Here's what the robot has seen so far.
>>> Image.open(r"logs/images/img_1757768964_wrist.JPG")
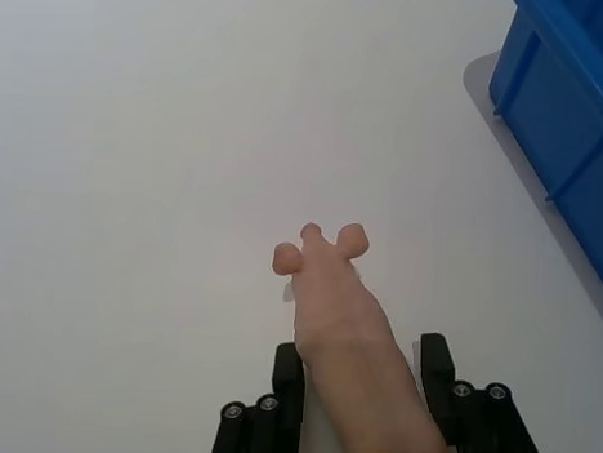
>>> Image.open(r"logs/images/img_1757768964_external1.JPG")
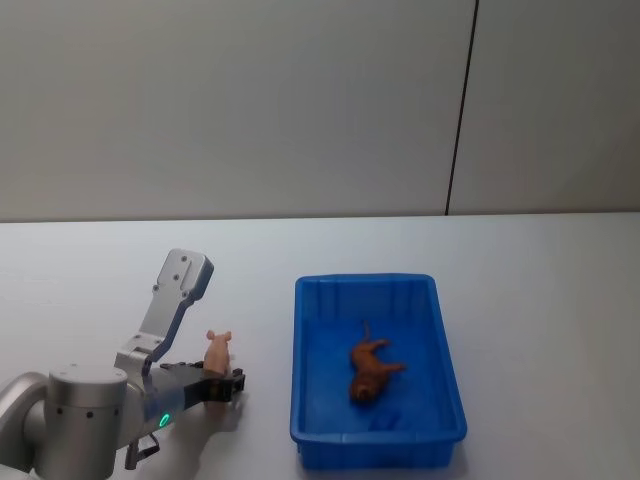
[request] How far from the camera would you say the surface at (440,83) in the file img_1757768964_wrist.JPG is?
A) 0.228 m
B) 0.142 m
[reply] A
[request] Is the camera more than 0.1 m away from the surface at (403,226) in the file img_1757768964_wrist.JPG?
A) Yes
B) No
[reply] A
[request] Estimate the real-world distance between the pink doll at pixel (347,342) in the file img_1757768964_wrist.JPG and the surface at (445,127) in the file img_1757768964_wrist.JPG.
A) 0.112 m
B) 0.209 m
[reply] A
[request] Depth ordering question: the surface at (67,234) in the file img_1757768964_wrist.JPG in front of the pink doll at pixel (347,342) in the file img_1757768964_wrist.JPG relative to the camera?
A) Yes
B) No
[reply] B
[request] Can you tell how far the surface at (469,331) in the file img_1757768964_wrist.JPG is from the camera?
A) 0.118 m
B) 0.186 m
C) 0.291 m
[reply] B
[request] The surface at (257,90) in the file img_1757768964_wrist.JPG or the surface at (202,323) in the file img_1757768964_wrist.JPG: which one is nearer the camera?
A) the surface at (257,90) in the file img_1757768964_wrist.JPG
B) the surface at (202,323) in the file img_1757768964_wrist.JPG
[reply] B
